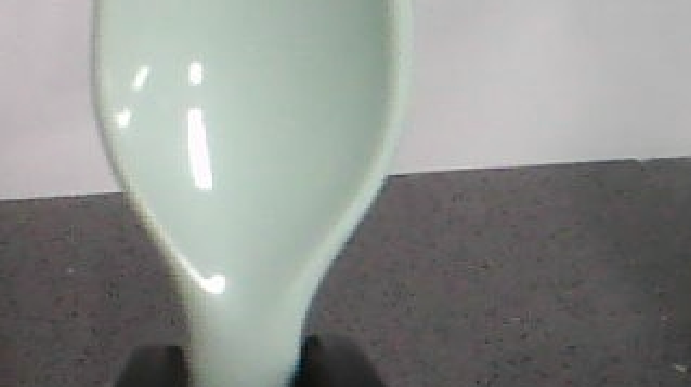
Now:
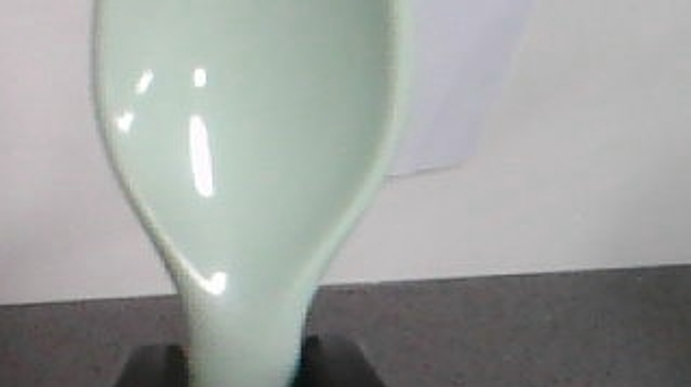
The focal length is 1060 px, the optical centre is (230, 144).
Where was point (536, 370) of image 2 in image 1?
[470, 258]
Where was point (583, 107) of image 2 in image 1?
[515, 1]
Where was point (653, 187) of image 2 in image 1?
[584, 82]
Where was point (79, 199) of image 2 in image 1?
[22, 96]
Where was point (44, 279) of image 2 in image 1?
out of view
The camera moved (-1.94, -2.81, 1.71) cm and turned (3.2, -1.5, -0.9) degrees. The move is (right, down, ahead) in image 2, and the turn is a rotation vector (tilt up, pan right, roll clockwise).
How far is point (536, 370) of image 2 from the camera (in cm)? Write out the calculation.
In image 1: (470, 258)
Lens distortion: small
Without the rotation = (470, 258) rotated by (-3.2, 1.5, 0.9) degrees = (499, 323)
Parallax in y = 323 - 370 = -47 px
Pixels from centre = 323 - 144 = 179 px
Depth = (focal length * move down - pixels from centre * move ahead) / parallax = (1060 * (-2.81) - 179 * 1.71) / (-47) = (-2978.6 - 306.09) / (-47) = -3284.69 / (-47) = 69.9 cm
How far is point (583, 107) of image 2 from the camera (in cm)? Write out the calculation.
In image 1: (515, 1)
Lens distortion: small
Without the rotation = (515, 1) rotated by (-3.2, 1.5, 0.9) degrees = (545, 65)
Parallax in y = 65 - 107 = -42 px
Pixels from centre = 65 - 144 = -79 px
Depth = (focal length * move down - pixels from centre * move ahead) / parallax = (1060 * (-2.81) - (-79) * 1.71) / (-42) = (-2978.6 - (-135.09)) / (-42) = -2843.51 / (-42) = 67.7 cm
